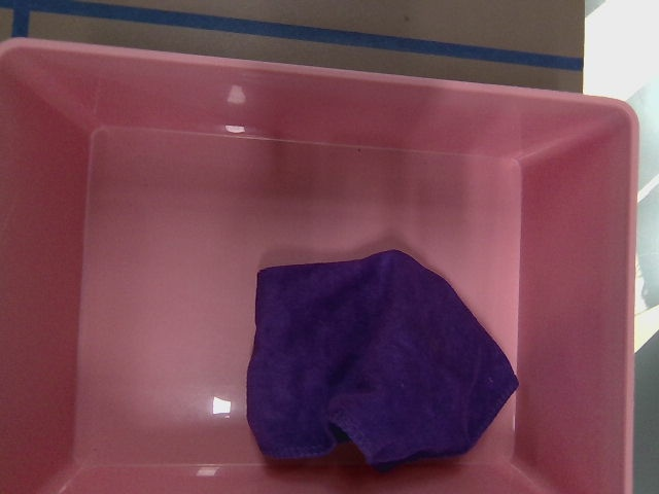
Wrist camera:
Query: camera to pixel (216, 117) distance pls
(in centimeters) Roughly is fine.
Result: 30 cm
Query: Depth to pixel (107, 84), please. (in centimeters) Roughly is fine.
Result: 25 cm
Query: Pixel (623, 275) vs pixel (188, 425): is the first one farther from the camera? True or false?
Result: false
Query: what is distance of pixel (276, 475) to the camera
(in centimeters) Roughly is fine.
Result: 31 cm
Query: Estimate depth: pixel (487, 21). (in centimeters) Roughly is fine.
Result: 36 cm
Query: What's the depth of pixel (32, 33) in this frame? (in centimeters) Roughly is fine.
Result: 31 cm
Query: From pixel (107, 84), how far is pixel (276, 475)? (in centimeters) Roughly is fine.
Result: 26 cm
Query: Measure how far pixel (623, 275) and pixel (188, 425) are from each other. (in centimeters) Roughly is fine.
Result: 28 cm
